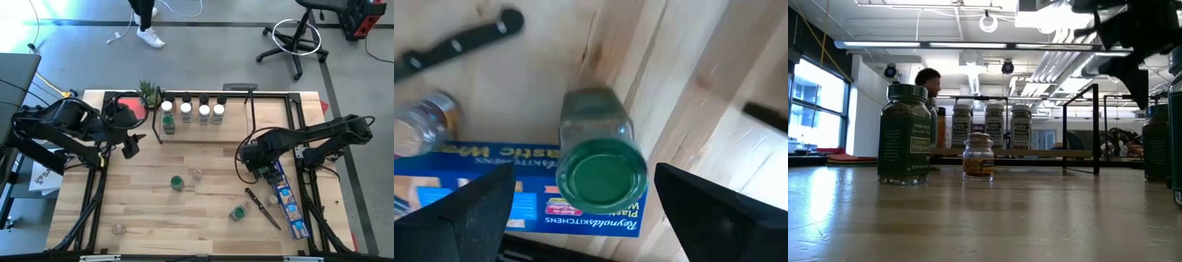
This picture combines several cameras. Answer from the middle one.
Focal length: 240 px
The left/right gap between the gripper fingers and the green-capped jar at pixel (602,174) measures 8 mm right.
